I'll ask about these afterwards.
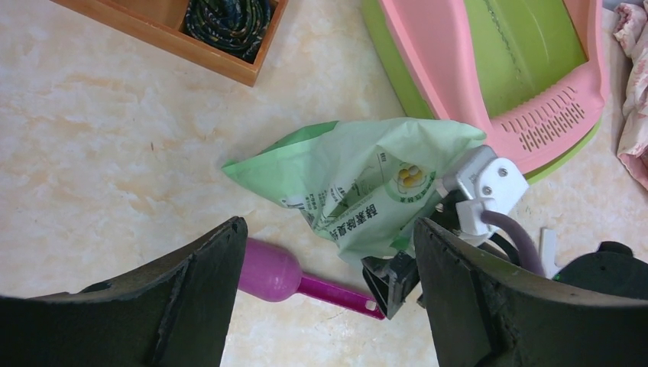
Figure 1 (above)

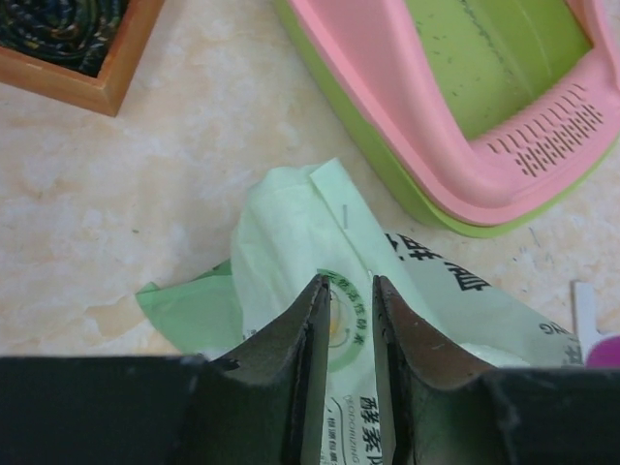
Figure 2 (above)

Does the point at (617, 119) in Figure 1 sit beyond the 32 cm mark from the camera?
yes
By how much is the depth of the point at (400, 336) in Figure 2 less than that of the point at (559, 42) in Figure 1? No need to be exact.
38 cm
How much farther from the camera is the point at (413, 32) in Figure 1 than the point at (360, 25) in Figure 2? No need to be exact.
6 cm
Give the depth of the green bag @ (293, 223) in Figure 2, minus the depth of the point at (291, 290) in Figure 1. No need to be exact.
-17 cm
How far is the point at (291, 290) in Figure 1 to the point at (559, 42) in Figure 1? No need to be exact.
51 cm
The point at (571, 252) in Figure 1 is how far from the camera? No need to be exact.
53 cm
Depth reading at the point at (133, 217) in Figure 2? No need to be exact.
35 cm
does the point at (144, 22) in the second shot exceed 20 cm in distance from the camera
yes
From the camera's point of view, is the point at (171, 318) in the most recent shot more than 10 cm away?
yes
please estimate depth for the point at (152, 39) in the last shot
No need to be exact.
39 cm
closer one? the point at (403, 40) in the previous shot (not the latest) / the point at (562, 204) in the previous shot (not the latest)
the point at (403, 40) in the previous shot (not the latest)
